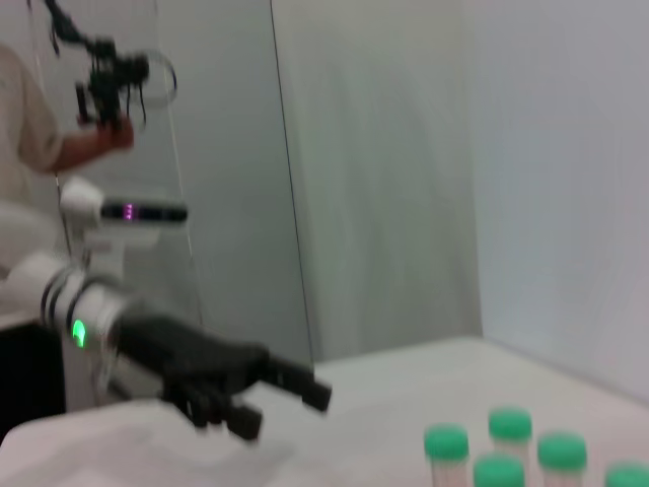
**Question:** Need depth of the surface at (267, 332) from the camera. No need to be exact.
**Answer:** 2.0 m.

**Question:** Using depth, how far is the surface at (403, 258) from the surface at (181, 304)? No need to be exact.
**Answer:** 1.0 m.

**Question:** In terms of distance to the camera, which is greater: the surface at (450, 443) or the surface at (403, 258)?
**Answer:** The surface at (403, 258).

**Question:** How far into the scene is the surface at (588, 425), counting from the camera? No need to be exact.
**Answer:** 0.6 m.

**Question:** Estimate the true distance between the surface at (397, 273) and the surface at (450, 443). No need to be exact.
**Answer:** 1.1 m.

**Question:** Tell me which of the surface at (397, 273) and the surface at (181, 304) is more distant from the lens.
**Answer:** The surface at (181, 304).

